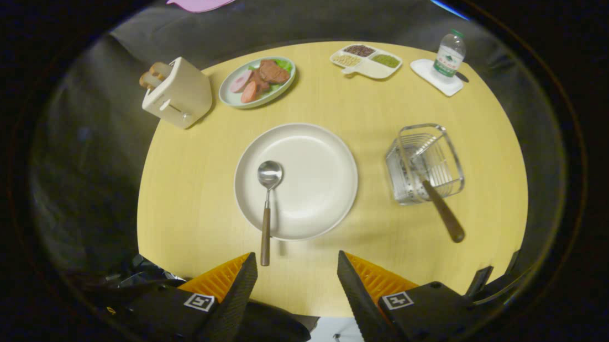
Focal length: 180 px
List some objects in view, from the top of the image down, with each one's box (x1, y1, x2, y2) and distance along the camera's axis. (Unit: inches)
- white divided tray: [329, 44, 402, 79], 12.6 in
- white round plate: [219, 56, 297, 109], 15.4 in
- cooked meat piece: [258, 60, 290, 84], 13.9 in
- cooked meat piece: [249, 70, 270, 94], 13.7 in
- cooked meat piece: [240, 82, 259, 103], 13.5 in
- white round plate: [234, 123, 358, 241], 11.4 in
- metal wire basket: [386, 124, 464, 205], 9.4 in
- spatula with brown handle: [414, 166, 465, 243], 4.9 in

